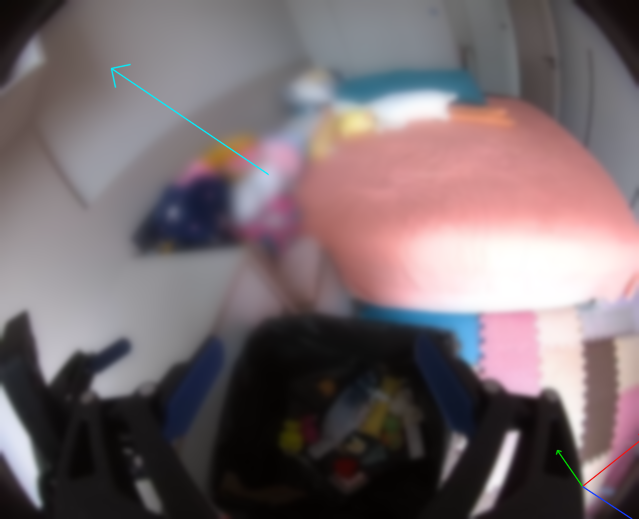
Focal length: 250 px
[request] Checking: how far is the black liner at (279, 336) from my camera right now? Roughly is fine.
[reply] roughly 42 cm
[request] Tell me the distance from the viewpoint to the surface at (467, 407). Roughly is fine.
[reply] roughly 6 cm
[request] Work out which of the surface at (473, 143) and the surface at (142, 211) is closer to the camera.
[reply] the surface at (142, 211)
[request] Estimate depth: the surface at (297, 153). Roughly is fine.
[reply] roughly 97 cm
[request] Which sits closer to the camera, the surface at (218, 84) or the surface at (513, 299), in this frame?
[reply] the surface at (513, 299)
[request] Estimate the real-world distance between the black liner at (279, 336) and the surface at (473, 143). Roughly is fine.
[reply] roughly 114 cm
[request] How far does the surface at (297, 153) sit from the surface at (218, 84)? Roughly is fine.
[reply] roughly 57 cm
